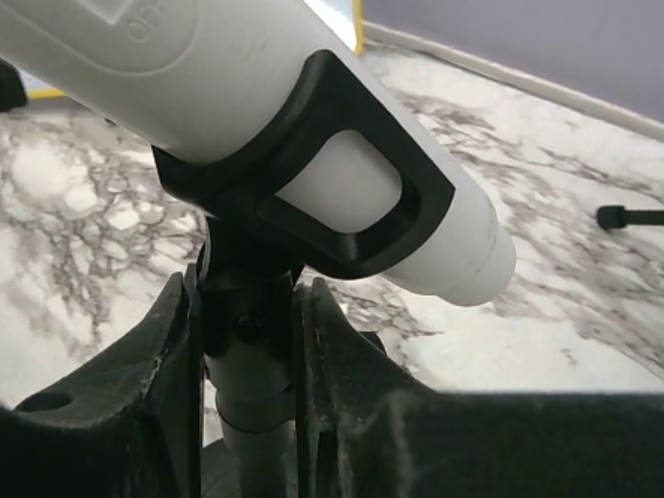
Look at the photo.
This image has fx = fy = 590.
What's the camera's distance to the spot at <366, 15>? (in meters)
0.660 meters

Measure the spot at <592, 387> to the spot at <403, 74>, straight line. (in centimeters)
34.4 centimeters

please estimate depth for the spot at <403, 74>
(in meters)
0.562 meters

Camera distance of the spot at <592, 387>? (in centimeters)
32.7 centimeters

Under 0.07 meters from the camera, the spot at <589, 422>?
Yes

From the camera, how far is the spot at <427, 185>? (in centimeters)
10.4 centimeters

